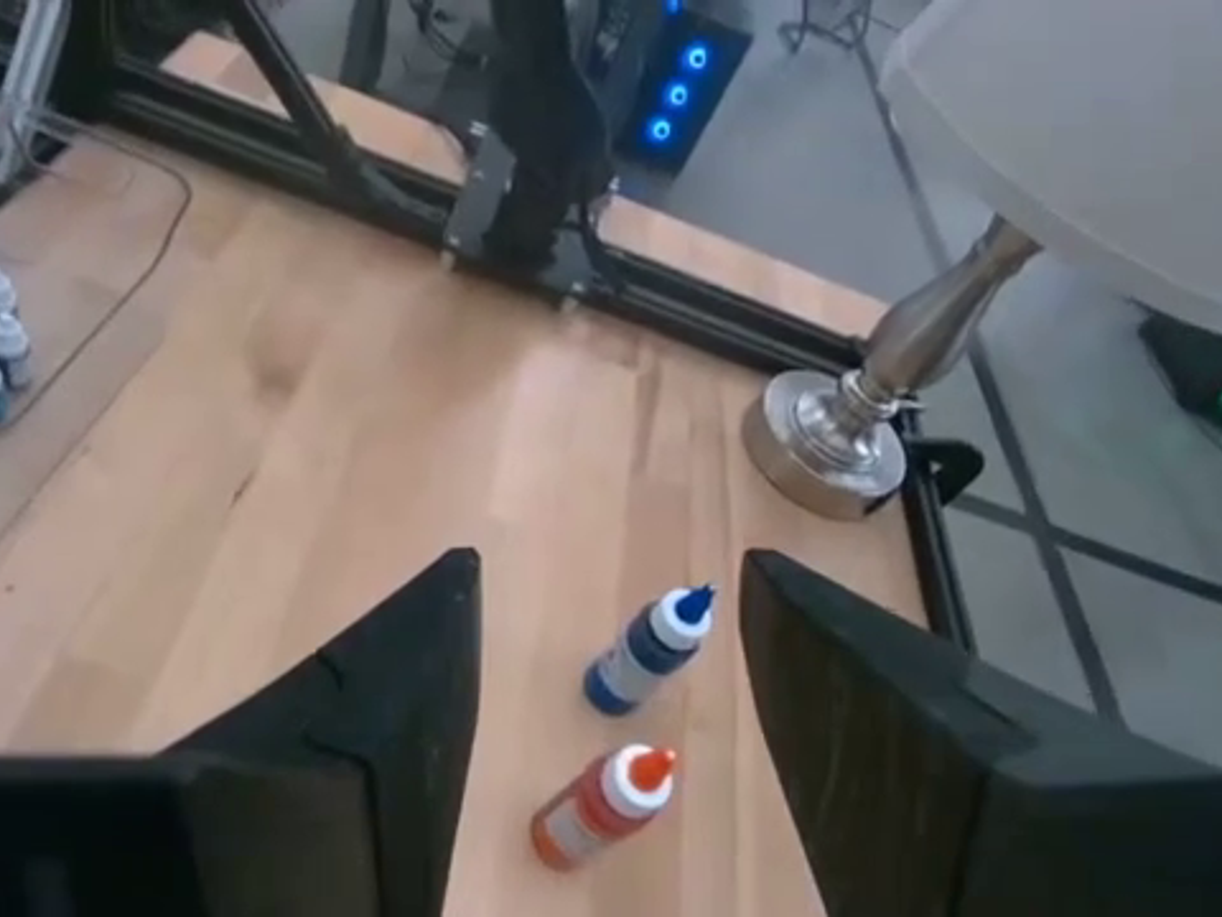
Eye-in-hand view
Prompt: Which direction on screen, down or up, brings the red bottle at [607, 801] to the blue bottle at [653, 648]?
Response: Up

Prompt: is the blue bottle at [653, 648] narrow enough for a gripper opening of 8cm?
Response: Yes

